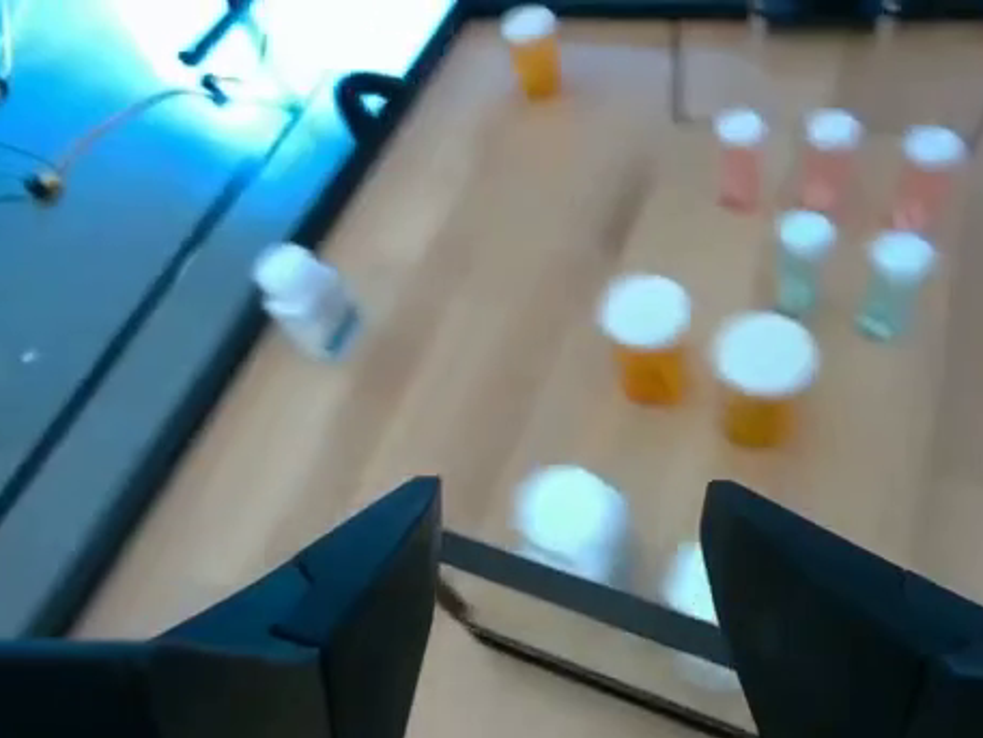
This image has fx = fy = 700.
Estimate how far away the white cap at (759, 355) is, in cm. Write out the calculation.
Actual size: about 4.7 cm
Opposite edges: (713, 355), (818, 355)
Apparent size = 818 - 713 = 105 px
Distance = focal length * actual size / apparent size = 700 * 4.7 / 105 = 31.3 cm
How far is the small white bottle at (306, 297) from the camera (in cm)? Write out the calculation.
Actual size: about 9.6 cm
Opposite edges: (262, 253), (352, 343)
Apparent size = sqrt((352 - 262)^2 + (343 - 253)^2) = 127 px
Distance = focal length * actual size / apparent size = 700 * 9.6 / 127 = 52.9 cm
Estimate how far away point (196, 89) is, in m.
2.441
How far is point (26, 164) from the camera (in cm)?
242.9
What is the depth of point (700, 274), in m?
0.443
